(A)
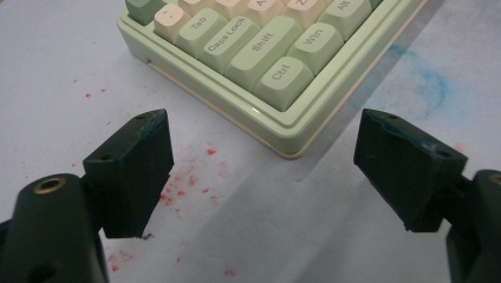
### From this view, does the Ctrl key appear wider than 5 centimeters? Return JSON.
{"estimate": false}

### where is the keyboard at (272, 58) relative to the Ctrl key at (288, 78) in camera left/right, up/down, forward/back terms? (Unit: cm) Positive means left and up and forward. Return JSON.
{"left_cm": 0.6, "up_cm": 1.2, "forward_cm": 1.0}

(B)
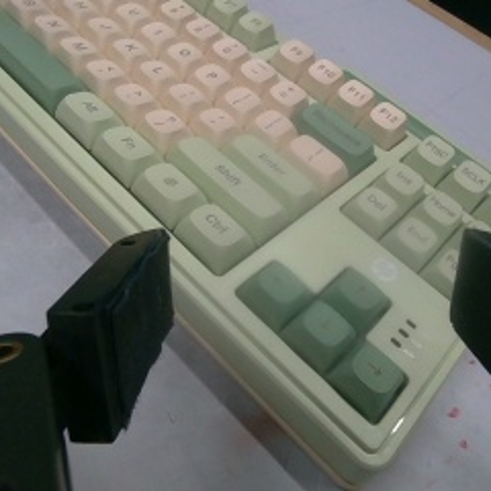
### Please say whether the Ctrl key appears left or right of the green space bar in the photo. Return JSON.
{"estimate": "right"}

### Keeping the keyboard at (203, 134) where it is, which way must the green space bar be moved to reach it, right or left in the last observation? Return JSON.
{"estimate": "right"}

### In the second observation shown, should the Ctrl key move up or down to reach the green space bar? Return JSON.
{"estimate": "up"}

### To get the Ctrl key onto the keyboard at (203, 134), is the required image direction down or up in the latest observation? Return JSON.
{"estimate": "up"}

